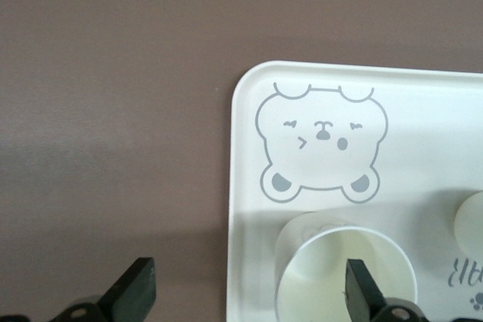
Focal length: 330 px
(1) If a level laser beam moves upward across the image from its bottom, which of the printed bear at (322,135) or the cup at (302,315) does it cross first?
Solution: the cup
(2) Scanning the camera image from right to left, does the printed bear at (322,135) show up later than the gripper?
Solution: no
